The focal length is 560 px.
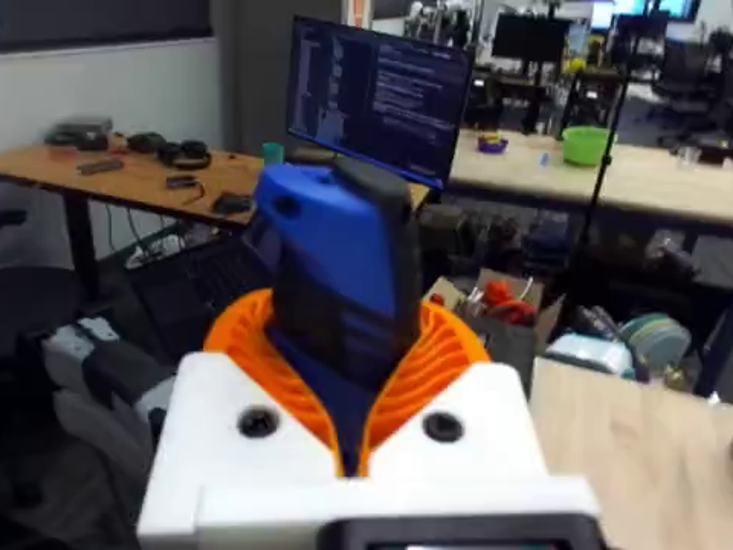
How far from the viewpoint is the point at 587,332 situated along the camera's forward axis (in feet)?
3.749

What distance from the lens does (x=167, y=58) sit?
3231mm

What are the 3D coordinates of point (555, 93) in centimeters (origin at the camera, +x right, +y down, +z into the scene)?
(193.3, -186.7, 585.7)

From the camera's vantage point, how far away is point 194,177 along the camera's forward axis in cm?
203.0

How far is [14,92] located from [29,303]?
1185mm

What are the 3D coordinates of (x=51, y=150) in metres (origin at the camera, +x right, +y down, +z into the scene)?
(-1.348, -0.533, 2.303)

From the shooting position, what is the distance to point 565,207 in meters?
2.216

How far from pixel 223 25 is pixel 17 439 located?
2827mm

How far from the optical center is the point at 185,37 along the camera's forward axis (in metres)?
3.374

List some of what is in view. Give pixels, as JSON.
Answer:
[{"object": "blue screwdriver", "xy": [333, 283]}]

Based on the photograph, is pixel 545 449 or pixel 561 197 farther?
pixel 561 197

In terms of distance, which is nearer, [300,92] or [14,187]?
[300,92]

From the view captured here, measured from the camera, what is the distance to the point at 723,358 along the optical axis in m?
2.172

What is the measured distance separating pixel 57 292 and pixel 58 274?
148mm

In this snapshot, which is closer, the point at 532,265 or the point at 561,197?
the point at 561,197

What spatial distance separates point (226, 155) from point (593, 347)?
5.866 ft

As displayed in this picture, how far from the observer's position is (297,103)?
1.848 m

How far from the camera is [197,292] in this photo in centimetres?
108.0
